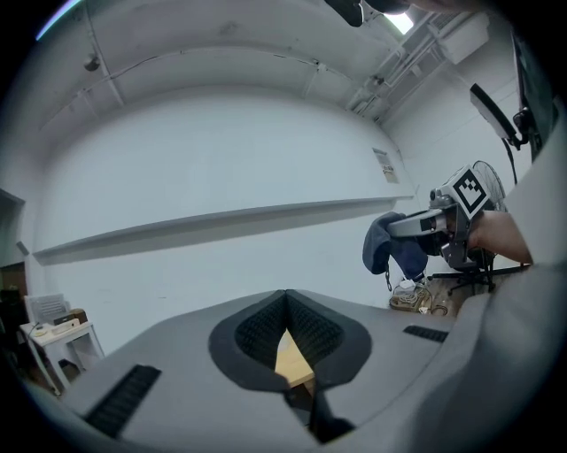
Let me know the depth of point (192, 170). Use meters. ~0.785 meters.
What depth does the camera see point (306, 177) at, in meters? ~1.036 meters.
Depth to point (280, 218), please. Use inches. ~42.2 inches.
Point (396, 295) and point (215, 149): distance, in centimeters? ~235.3 centimeters.
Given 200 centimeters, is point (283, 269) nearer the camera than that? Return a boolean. True
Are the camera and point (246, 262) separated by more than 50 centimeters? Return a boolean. True
